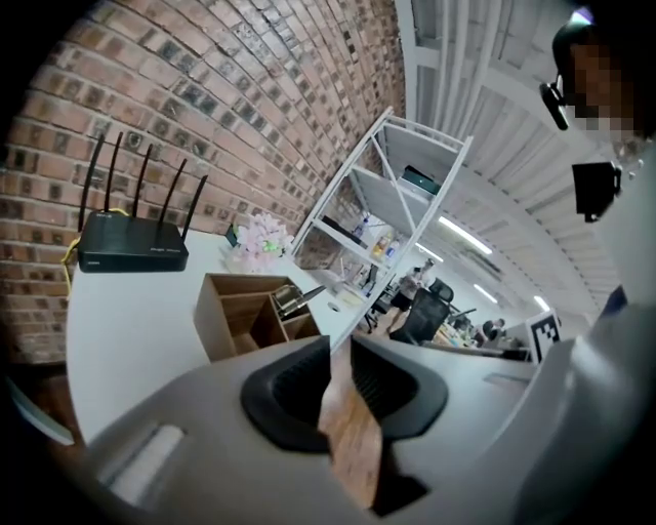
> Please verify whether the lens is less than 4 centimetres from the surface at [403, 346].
No
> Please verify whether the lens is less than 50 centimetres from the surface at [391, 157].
No
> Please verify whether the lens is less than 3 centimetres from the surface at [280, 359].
No
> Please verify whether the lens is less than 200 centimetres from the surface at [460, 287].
No
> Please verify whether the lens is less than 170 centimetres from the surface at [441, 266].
No
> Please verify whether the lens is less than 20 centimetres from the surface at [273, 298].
No
